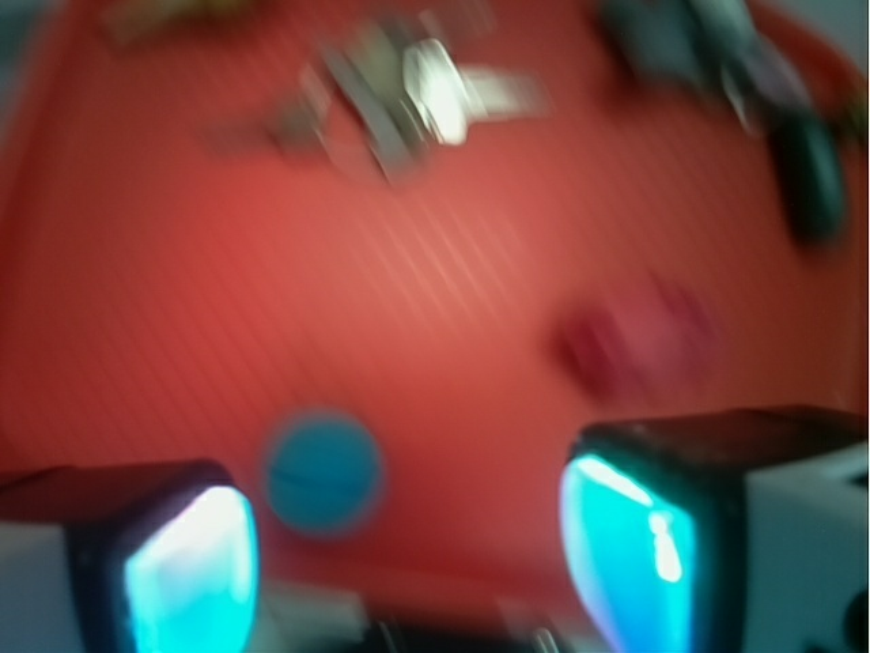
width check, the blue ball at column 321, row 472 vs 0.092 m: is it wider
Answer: no
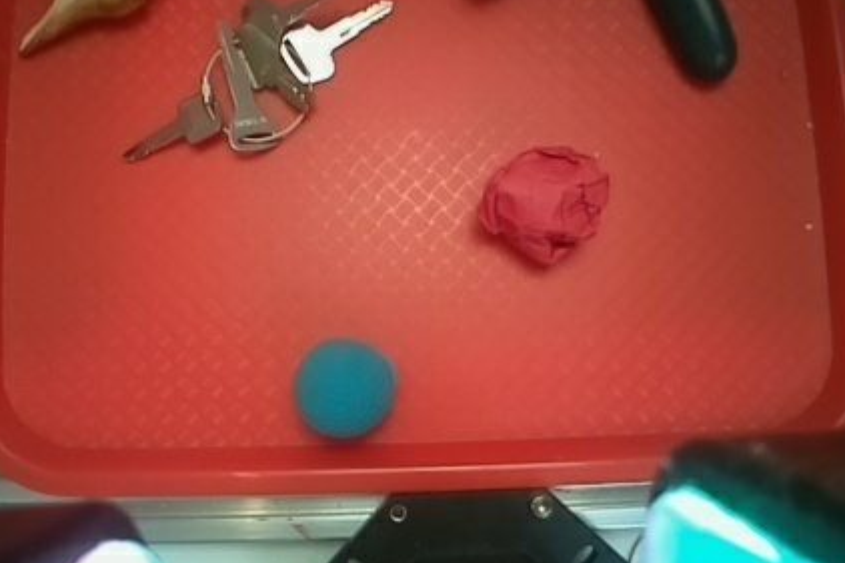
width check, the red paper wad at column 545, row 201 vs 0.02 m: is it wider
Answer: yes
